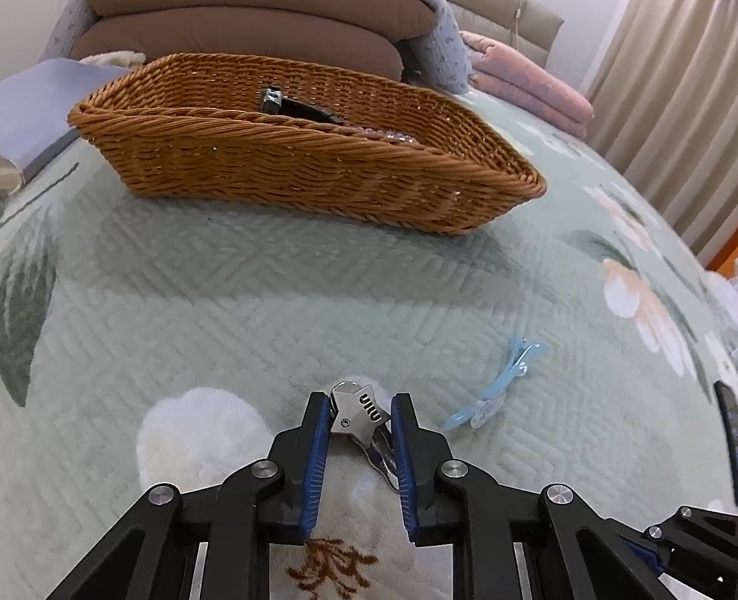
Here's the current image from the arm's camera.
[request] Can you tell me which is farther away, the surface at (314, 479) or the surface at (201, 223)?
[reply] The surface at (201, 223).
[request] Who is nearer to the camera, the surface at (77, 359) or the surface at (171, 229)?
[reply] The surface at (77, 359).
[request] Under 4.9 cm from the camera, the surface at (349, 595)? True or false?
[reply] False.
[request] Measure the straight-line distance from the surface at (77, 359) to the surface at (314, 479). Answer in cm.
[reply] 10.6 cm.
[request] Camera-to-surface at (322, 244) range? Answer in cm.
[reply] 18.3 cm.
